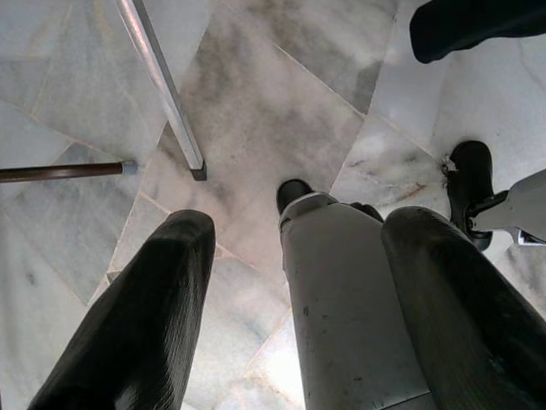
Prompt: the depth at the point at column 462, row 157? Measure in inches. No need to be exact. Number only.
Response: 23

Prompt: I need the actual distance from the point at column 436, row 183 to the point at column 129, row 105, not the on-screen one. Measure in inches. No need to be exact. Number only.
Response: 22

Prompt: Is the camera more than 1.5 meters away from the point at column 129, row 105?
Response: No

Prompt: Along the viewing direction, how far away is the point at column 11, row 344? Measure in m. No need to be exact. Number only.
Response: 0.68

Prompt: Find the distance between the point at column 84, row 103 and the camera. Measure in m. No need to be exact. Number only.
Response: 0.61

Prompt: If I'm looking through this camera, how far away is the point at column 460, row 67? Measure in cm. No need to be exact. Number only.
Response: 57

